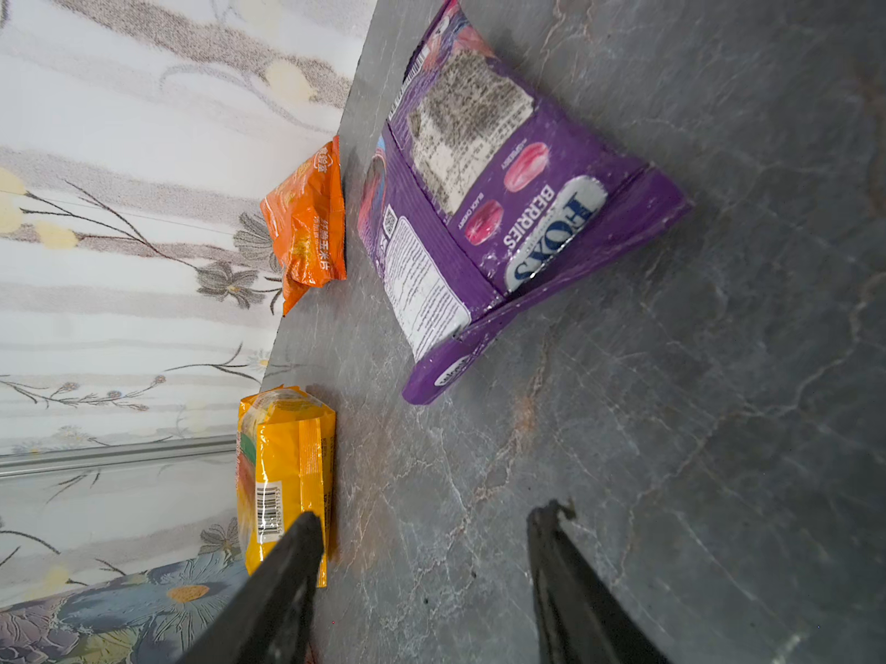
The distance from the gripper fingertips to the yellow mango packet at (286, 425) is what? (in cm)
24.6 cm
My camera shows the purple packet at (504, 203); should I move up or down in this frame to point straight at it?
up
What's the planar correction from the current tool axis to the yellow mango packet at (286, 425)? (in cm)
left 11.0 cm / down 12.4 cm
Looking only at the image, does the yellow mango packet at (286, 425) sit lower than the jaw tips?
no
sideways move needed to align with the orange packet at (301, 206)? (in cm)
left 11.0 cm
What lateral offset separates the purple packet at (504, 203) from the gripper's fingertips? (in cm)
right 3.1 cm
